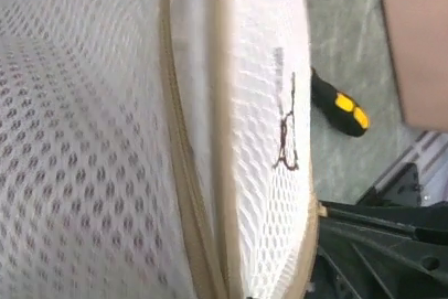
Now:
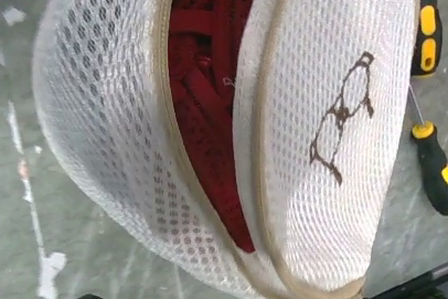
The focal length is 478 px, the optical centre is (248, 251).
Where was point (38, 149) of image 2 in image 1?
out of view
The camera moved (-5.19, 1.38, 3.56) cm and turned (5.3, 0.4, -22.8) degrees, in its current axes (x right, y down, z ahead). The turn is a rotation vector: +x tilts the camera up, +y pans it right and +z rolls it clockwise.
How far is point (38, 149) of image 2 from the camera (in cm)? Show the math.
In image 1: out of view, so can't triangulate
Estimated depth ~ 23.8 cm
